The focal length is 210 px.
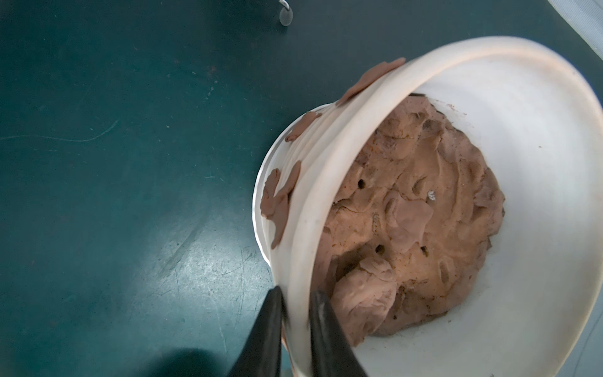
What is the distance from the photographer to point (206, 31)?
202 millimetres

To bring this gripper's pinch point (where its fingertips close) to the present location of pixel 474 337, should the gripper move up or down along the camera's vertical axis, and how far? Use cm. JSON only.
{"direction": "down", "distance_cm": 5.6}

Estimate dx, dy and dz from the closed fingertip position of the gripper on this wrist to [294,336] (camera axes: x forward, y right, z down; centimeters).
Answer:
(-1.6, -0.2, 0.3)

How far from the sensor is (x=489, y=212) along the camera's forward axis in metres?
0.154

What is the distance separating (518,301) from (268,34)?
0.298 meters

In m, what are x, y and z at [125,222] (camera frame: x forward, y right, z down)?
(0.208, -0.171, 0.035)

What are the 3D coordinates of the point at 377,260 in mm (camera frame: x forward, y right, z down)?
(131, 49, 45)

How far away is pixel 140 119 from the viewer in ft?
0.653

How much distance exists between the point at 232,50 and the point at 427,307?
0.275 m

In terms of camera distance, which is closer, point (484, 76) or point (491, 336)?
point (484, 76)

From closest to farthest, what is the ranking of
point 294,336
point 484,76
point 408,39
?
1. point 294,336
2. point 484,76
3. point 408,39

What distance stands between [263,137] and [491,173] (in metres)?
0.200

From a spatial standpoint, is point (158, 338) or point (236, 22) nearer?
point (236, 22)

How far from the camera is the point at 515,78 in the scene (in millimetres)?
103

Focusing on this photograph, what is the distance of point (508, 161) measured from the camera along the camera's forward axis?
0.476 ft

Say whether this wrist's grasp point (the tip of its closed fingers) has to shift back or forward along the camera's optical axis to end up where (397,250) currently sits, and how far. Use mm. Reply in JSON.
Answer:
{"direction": "forward", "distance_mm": 45}

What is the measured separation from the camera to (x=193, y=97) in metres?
0.208

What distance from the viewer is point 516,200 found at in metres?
0.150

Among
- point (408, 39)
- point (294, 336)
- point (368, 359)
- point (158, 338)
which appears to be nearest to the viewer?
point (294, 336)

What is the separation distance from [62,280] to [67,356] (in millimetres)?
78

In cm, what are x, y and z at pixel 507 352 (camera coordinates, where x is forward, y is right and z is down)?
(14.1, 14.0, 10.6)

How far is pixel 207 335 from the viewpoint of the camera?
24.6 centimetres

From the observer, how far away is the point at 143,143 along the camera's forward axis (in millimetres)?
202

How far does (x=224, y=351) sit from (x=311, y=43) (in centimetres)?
34.8

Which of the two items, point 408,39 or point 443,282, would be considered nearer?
point 443,282

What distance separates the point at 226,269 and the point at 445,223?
0.217 m

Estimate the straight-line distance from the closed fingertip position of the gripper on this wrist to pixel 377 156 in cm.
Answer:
9.1
